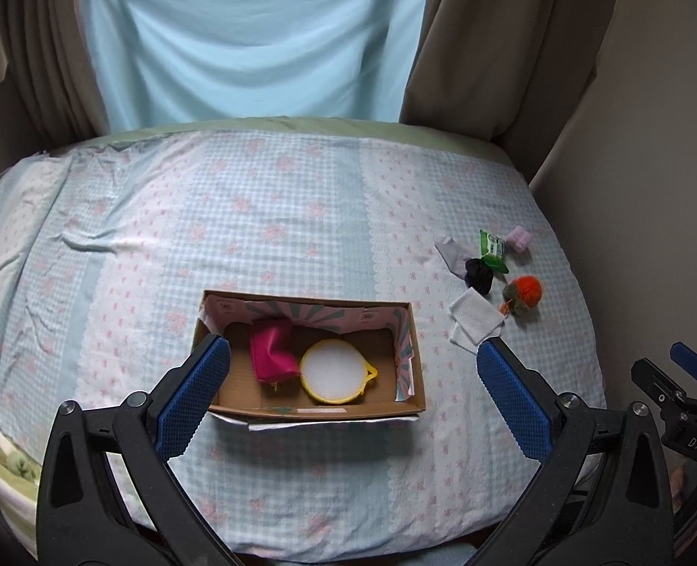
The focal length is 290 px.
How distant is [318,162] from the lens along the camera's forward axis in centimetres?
68.9

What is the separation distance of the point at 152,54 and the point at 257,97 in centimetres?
48.1

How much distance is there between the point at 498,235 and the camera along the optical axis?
648mm

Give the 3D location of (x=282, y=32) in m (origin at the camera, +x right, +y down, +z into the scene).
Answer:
(-0.225, -0.804, 0.683)

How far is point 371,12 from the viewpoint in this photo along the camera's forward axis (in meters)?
0.638

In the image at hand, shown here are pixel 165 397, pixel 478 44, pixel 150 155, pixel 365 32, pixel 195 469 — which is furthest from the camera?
pixel 365 32

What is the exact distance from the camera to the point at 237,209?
1.963 ft

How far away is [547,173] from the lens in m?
0.847

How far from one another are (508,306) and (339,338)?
355 mm

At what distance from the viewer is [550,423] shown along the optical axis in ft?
0.199

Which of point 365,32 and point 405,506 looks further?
point 365,32

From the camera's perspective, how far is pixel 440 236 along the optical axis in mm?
627

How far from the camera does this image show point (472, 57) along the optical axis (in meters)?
0.597

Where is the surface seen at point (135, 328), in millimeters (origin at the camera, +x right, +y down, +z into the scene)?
(-402, 97, 447)

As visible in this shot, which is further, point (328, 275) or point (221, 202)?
point (221, 202)

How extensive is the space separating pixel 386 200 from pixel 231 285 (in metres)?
0.387

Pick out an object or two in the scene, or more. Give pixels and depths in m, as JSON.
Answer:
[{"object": "green packet", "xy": [492, 246], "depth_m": 0.583}, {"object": "magenta pouch", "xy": [274, 351], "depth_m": 0.427}, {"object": "grey cloth", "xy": [450, 254], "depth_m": 0.605}, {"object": "orange pompom", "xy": [527, 292], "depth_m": 0.512}, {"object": "black scrunchie", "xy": [480, 275], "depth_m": 0.545}, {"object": "open cardboard box", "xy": [410, 344], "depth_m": 0.422}]

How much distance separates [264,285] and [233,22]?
0.873 metres
